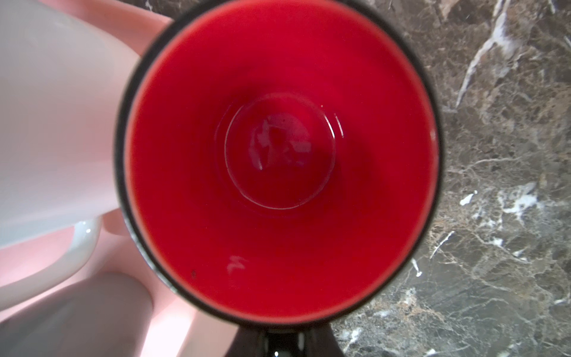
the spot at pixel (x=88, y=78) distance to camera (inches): 2.9
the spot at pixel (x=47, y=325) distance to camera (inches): 4.0
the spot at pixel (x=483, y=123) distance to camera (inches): 5.7
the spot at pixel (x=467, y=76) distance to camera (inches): 5.4
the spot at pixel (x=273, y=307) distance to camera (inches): 2.5
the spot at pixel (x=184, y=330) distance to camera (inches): 6.4
